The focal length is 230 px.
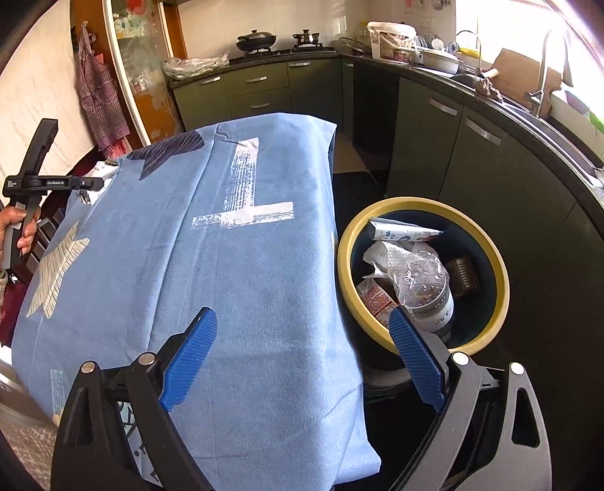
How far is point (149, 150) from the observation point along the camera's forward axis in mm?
393

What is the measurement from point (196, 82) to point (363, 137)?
1254 mm

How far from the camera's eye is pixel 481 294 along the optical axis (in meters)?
0.240

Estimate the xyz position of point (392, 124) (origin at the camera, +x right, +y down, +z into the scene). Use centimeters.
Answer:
(41.6, -55.8, 87.7)

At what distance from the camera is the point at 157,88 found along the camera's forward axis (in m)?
1.078

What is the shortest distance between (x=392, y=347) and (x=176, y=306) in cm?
19.9

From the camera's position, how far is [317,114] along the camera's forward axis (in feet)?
5.244

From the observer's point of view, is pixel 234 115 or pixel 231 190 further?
pixel 234 115

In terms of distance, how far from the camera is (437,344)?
0.075 metres

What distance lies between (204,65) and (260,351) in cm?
192.0

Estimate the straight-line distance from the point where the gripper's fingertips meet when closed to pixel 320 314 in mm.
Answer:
47

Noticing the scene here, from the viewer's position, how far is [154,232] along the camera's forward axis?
25.0cm

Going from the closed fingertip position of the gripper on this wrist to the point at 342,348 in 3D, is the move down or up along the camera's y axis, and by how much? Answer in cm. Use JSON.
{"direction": "down", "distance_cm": 4.7}

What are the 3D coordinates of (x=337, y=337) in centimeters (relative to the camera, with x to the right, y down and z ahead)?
(3.1, 7.2, 18.1)

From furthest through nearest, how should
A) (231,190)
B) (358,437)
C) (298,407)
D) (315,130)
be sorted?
(315,130) → (231,190) → (358,437) → (298,407)

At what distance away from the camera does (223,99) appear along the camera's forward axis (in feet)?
4.611

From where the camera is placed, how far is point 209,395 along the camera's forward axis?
5.32 inches

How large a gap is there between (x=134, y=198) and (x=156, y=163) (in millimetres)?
111

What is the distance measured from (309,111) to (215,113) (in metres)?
0.721

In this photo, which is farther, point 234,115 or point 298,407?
point 234,115

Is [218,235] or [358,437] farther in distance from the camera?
[218,235]

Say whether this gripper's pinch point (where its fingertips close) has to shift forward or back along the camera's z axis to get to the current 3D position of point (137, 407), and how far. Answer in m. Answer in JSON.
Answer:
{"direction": "back", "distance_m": 0.086}

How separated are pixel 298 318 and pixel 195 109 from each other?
1.860 m

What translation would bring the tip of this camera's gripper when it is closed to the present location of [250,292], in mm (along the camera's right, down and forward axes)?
(-42, 0, 58)

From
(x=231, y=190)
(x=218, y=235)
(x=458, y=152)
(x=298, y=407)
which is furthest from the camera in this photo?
(x=458, y=152)

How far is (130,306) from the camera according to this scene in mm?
185

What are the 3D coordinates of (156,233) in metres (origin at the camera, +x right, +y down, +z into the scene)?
(-0.176, -0.018, 0.247)
